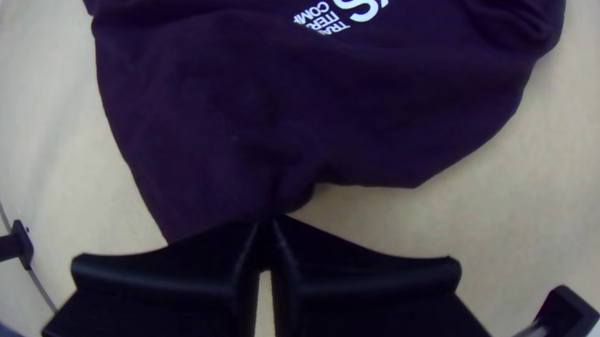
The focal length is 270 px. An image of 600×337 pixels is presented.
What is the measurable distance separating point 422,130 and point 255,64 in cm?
9.0

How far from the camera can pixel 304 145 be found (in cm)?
12.2

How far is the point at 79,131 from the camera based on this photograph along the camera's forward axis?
0.533 feet

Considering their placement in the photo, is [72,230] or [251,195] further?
[72,230]

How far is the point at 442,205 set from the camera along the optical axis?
14.5 centimetres

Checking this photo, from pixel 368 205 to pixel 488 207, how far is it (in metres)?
0.083

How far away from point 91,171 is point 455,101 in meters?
0.245

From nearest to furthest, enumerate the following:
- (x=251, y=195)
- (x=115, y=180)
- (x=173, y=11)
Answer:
(x=251, y=195) < (x=173, y=11) < (x=115, y=180)

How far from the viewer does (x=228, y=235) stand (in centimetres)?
7.0

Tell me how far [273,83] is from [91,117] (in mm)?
149

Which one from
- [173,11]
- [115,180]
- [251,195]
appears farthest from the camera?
[115,180]

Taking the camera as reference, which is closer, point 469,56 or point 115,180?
point 469,56

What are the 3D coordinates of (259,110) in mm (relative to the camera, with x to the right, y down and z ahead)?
(-18, -27, 122)

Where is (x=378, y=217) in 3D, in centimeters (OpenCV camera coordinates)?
(4.4, 2.8, 14.9)

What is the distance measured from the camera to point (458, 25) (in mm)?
123

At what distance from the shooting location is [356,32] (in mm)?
130

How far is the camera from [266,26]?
126 mm

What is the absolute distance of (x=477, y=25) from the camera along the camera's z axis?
0.398ft

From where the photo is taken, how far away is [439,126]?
0.419 feet

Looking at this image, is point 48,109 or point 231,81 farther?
point 48,109

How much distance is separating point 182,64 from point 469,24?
16.6 centimetres

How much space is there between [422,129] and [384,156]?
0.086ft

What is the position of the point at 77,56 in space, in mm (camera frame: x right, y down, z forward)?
(-187, -93, 159)
